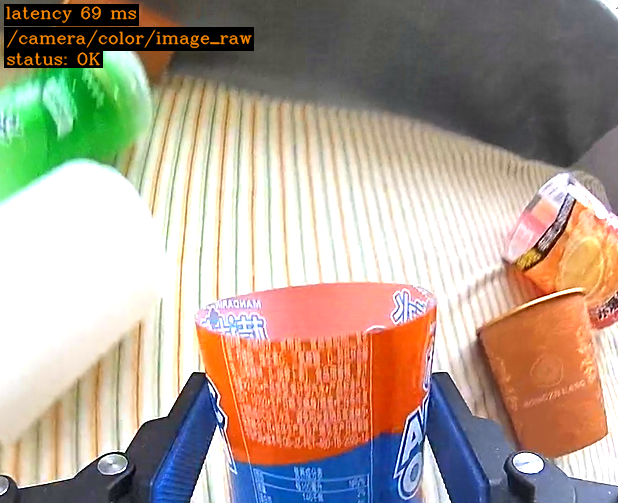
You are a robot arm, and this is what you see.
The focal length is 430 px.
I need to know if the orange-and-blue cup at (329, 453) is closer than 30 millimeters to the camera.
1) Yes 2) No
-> 2)
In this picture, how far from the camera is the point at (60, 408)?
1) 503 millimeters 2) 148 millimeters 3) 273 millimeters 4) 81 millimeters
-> 2)
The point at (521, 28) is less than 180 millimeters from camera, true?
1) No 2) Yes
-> 1)
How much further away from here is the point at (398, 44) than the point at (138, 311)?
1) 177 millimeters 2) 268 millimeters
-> 1)
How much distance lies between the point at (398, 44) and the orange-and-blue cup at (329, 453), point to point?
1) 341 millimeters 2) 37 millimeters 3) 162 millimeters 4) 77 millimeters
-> 1)
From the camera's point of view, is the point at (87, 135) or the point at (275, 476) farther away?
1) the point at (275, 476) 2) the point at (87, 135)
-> 2)
